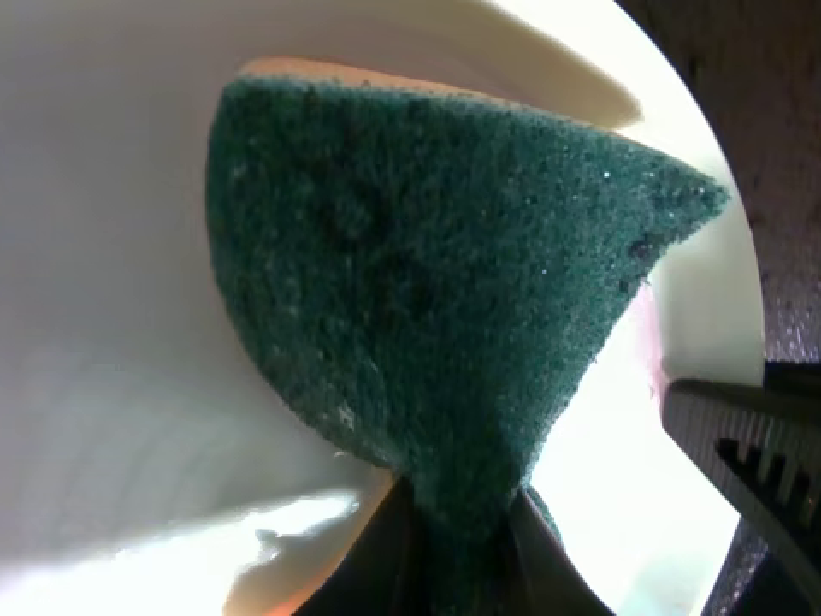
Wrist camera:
From this photo, how wide is the teal sponge seen at (443,228)? Tell me briefly.
=> Something like 6.7 cm.
